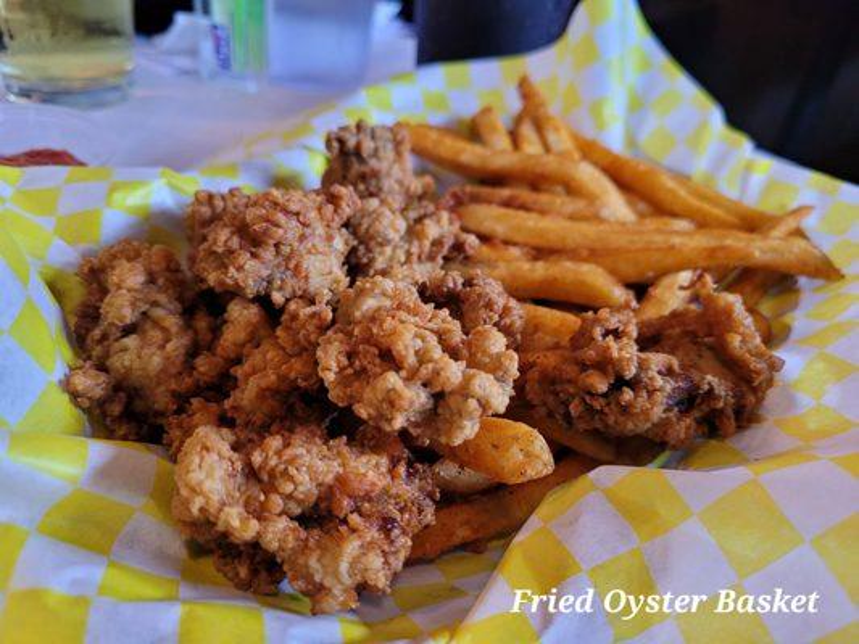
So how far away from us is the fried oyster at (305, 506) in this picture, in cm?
24.3cm.
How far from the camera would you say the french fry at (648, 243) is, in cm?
Around 32.9cm.
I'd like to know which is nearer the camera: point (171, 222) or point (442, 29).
Point (171, 222) is closest.
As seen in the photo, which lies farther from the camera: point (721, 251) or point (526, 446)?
Point (721, 251), it's more distant.
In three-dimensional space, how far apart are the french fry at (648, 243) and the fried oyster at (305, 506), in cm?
Close to 13.5cm.
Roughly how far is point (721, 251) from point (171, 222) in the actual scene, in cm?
Somewhere around 15.0cm.
